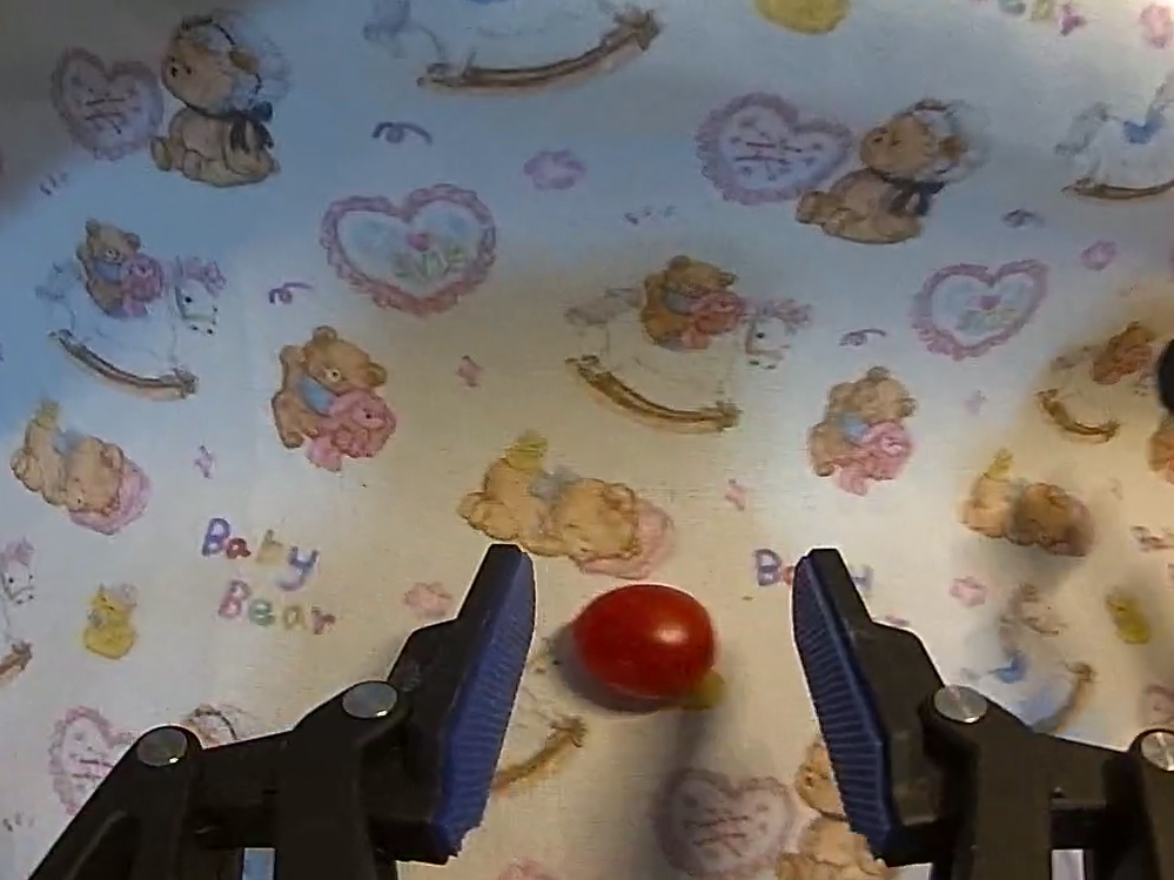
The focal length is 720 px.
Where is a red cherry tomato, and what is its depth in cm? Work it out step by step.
Position in the image: (644, 644)
Endpoints: (569, 646), (716, 646)
Apparent size = 716 - 569 = 147 px
Physical size ≈ 2.9 cm
Distance = focal length · physical size / apparent size = 720 · 2.9 / 147 = 14.2 cm
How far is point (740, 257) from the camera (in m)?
0.149
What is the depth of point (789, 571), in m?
0.168
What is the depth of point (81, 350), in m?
0.137
